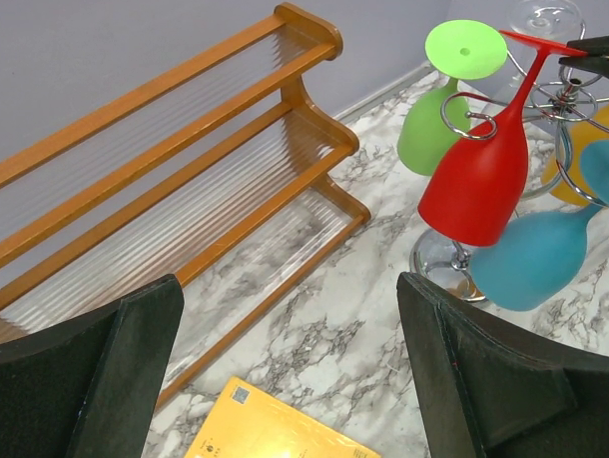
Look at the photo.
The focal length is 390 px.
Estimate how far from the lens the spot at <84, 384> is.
8.4 cm
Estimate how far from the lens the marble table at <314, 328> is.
57.1 cm
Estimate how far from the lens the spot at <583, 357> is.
6.9 cm
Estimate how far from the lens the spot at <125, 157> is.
42.7 cm
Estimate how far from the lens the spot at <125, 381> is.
10.2 cm
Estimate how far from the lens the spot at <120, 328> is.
9.9 cm
